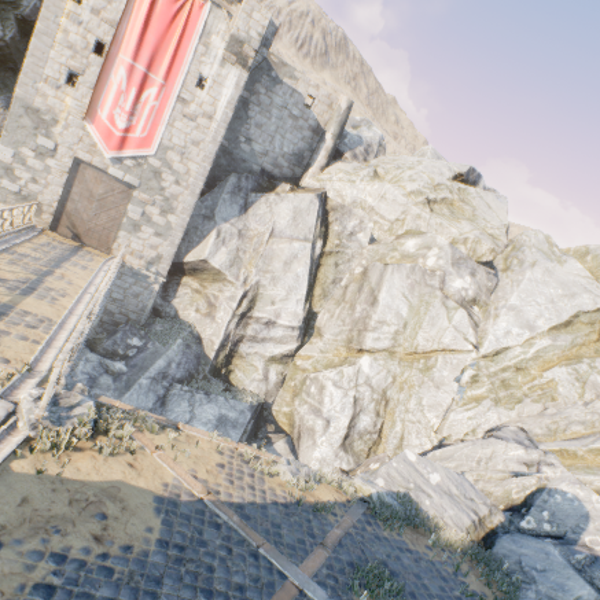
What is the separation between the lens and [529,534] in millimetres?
11612

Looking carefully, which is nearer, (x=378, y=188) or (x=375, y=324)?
(x=375, y=324)

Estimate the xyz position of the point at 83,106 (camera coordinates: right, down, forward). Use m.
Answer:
(-10.41, -9.22, 23.14)

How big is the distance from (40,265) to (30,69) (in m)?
10.8

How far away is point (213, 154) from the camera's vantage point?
991 inches

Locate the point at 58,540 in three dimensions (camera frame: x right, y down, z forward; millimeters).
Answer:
(-3247, 3254, 5807)

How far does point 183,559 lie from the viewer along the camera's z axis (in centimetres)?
633

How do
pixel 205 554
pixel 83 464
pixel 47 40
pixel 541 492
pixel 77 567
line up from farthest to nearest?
pixel 47 40 > pixel 541 492 > pixel 83 464 > pixel 205 554 > pixel 77 567

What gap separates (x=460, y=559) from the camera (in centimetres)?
968

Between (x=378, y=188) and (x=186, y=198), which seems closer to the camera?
(x=186, y=198)

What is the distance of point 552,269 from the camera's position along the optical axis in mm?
21922

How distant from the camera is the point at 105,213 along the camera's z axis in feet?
80.7

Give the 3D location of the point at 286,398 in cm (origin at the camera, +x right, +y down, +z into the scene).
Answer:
(-71, 552, 2387)

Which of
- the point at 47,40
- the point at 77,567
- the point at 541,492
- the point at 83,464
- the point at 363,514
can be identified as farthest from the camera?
the point at 47,40

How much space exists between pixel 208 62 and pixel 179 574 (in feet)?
79.7

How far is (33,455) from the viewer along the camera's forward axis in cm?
723

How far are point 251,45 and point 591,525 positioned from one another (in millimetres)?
25331

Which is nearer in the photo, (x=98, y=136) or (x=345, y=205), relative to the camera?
(x=98, y=136)

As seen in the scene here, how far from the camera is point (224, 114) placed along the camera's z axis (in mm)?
24882

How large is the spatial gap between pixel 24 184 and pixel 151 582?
22879 mm

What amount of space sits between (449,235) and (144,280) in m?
18.0

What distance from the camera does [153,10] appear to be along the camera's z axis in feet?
75.1

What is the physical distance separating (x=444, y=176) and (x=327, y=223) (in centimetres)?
888
